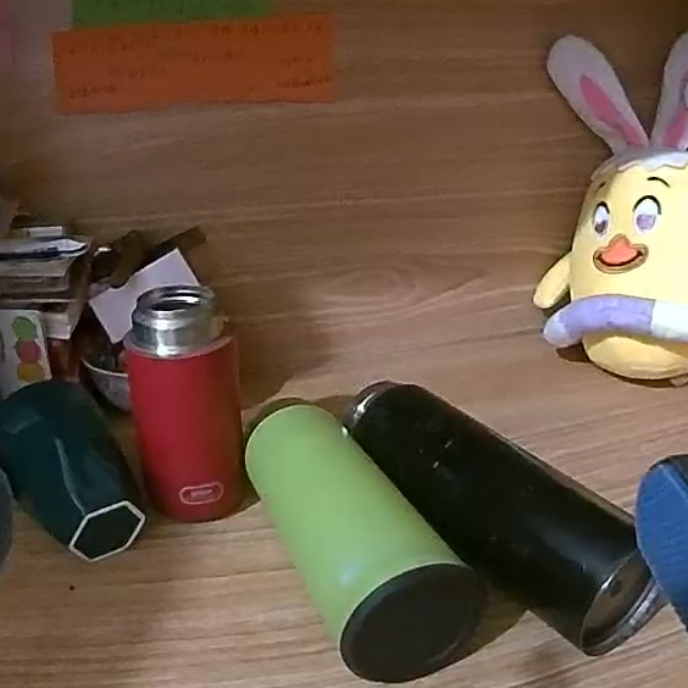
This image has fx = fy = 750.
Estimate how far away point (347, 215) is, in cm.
59.1
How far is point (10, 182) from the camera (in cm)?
52.8
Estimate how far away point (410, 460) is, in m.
0.379
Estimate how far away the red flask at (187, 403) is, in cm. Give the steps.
Real size ≈ 6.0 cm
Edges: (130, 408), (240, 399)
Size in pixels = √((240 - 130)² + (408 - 399)²) = 110 px
Distance = focal length · real size / size in pixels = 750 · 6.0 / 110 = 40.9 cm
